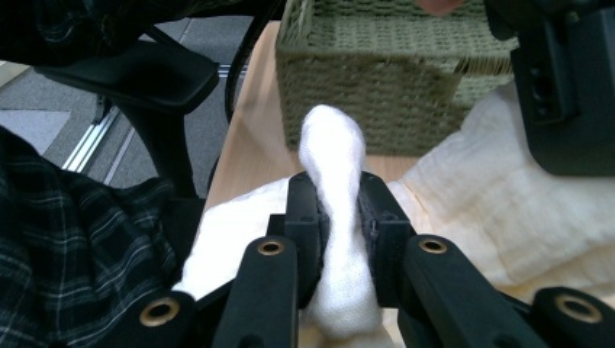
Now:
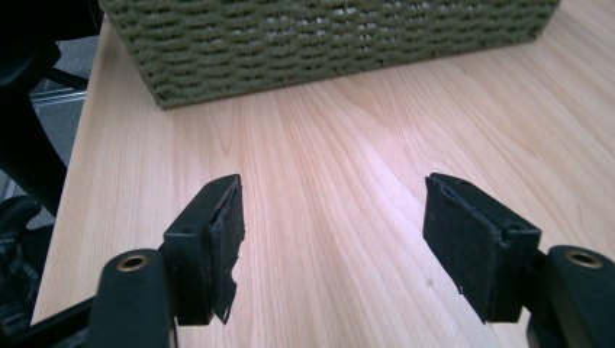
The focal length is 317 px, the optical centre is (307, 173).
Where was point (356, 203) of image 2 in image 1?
hidden
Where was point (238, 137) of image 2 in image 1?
hidden
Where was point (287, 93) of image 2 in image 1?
[396, 159]
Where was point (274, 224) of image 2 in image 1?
hidden
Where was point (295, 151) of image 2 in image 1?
hidden
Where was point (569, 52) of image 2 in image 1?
out of view
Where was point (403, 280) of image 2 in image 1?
out of view
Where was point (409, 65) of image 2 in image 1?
hidden
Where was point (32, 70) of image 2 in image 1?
[201, 91]
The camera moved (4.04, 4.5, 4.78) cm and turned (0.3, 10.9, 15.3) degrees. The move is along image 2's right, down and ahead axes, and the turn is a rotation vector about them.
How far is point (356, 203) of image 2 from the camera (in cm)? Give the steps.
Match in image 1: hidden, so can't triangulate
Depth by eye: about 22.1 cm
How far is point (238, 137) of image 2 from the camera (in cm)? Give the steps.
Match in image 1: hidden, so can't triangulate
Depth by eye: about 26.0 cm
